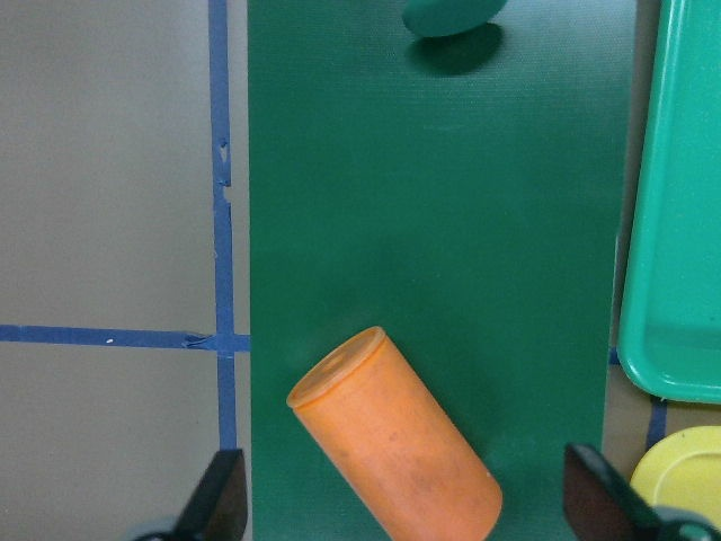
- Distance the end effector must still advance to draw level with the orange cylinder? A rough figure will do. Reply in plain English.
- That'd be 2 cm.
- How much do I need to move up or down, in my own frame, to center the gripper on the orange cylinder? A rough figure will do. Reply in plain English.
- The orange cylinder is 1 cm up.
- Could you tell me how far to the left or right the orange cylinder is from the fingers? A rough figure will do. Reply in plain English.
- Looks like 1 cm to the left.
